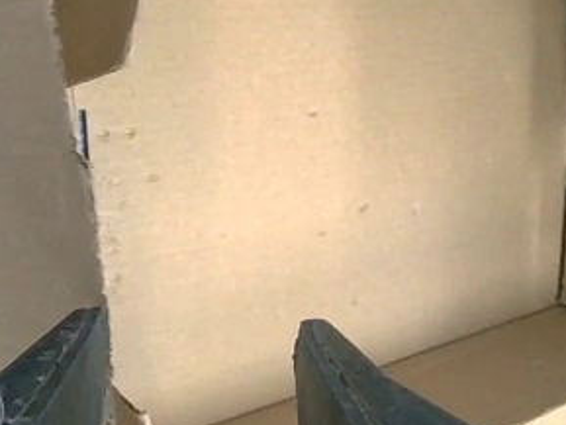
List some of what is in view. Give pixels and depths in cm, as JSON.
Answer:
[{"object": "paper box", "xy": [341, 134], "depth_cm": 29.8}]

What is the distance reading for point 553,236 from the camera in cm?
39.3

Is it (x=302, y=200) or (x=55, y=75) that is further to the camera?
(x=302, y=200)

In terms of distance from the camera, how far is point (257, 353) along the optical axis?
0.289 m

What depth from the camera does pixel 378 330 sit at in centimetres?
32.8

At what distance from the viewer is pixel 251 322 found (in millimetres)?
285

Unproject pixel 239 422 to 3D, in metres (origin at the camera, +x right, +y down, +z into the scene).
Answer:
(-0.016, 0.078, 0.285)

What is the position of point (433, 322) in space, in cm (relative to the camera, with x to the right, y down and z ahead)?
(6.7, 4.9, 35.0)

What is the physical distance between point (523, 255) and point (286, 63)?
0.561 ft

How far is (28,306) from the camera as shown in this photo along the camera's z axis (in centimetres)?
17.2

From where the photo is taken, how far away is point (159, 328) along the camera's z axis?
0.261 metres

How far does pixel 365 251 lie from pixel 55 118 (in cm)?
18.4

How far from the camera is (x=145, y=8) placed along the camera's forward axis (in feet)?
0.785

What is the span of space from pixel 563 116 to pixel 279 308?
0.182m

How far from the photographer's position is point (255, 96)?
271mm

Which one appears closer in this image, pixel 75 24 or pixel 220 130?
pixel 75 24

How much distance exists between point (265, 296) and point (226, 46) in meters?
0.092

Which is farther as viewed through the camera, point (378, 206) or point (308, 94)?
point (378, 206)
